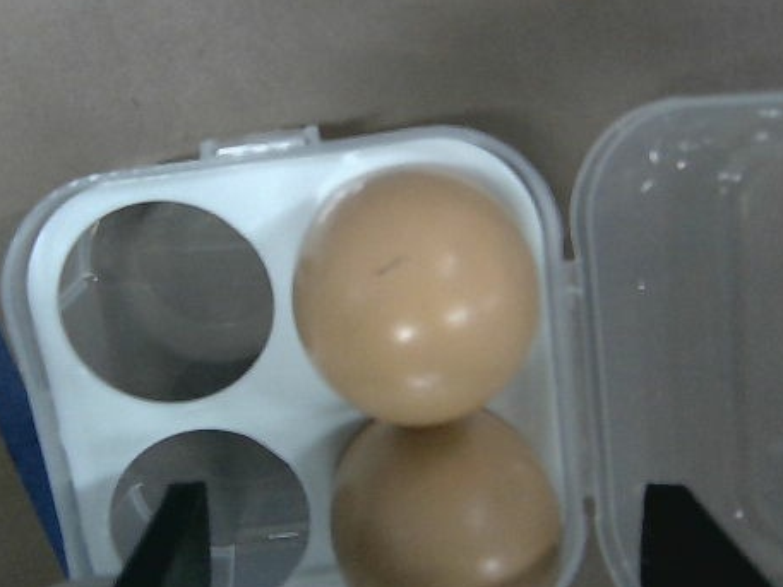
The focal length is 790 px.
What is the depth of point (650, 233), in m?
0.18
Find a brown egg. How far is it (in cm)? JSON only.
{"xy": [444, 510], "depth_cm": 13.1}
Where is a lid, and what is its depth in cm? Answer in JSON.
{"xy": [729, 216], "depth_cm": 17.8}
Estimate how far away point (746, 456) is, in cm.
19.1
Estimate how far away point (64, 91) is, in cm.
17.2
